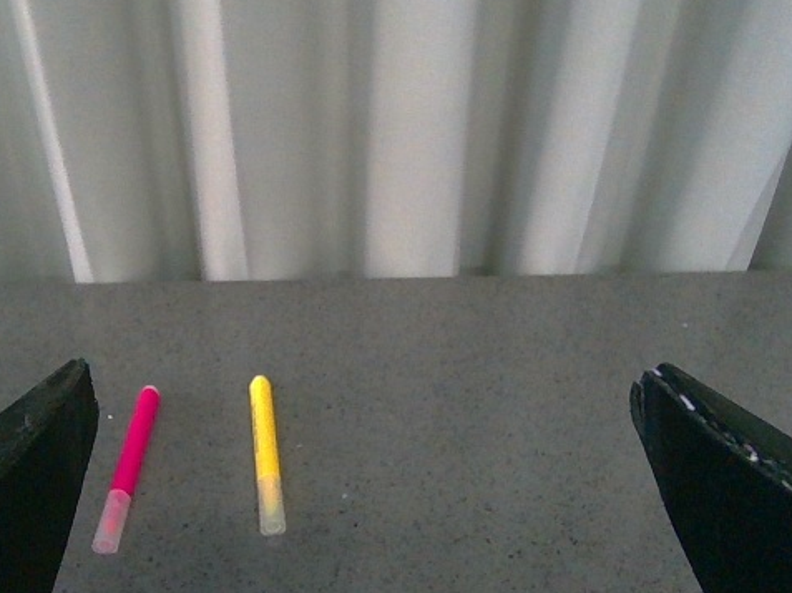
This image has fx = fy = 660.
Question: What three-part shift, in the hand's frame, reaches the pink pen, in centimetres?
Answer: I'd say 12.4 cm to the left, 28.4 cm down and 21.6 cm forward.

